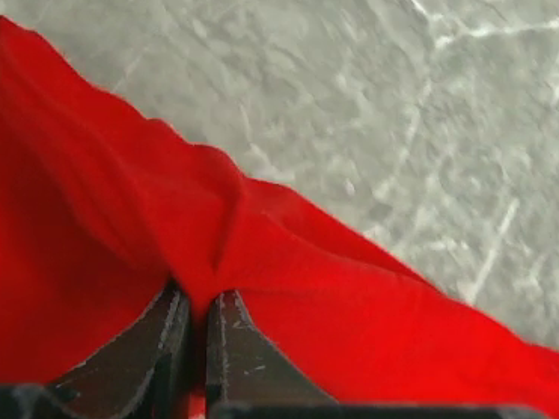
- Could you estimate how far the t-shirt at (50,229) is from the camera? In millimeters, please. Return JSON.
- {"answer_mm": 224}
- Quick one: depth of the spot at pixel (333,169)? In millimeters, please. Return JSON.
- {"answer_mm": 335}
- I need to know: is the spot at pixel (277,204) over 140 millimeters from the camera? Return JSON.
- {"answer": true}
